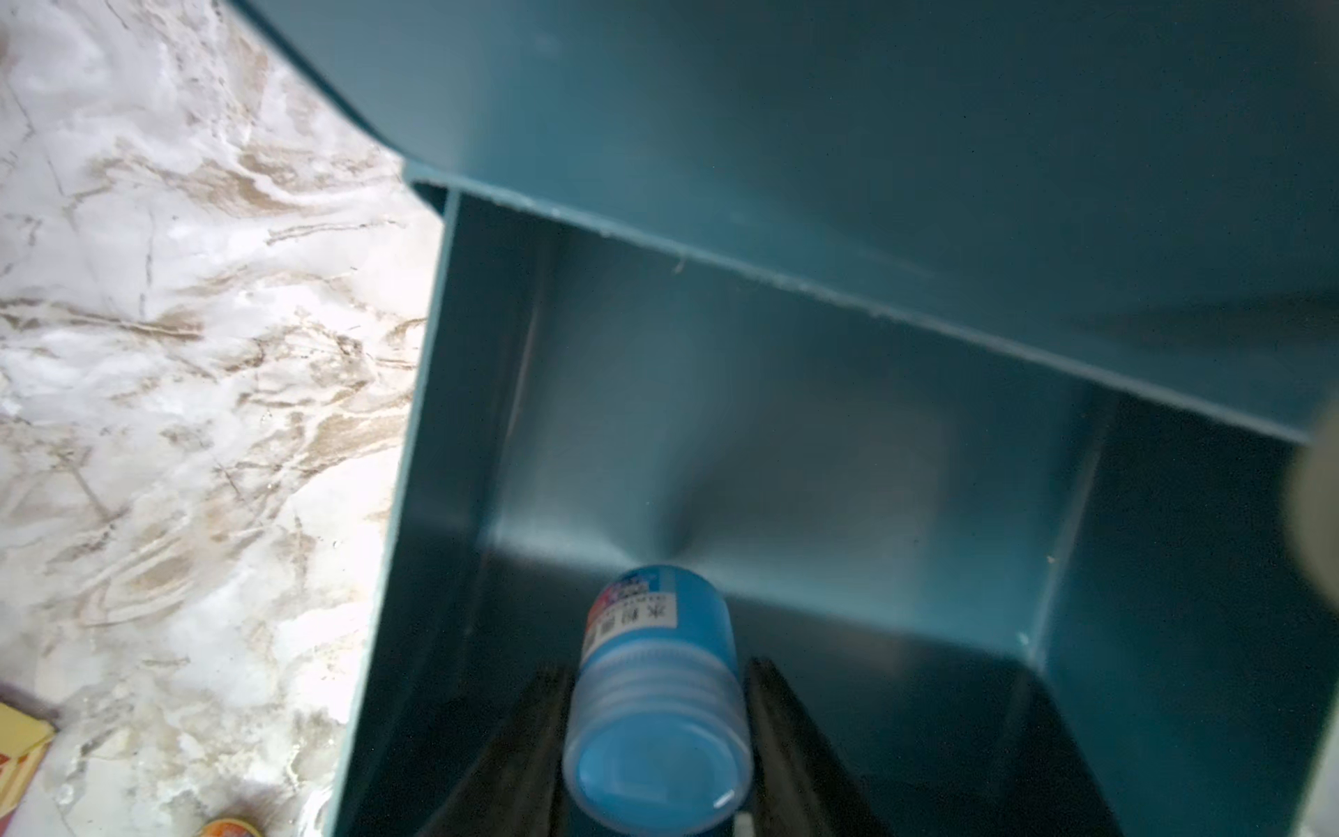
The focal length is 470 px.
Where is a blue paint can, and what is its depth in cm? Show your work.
Position in the image: (657, 754)
Opposite edges: (572, 700), (743, 700)
Size in the image = 743 - 572 = 171 px
Physical size ≈ 2.9 cm
Depth = focal length · physical size / size in the image = 470 · 2.9 / 171 = 8.0 cm
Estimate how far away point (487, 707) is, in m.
0.140
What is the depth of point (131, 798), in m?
0.205
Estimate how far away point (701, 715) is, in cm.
7.3
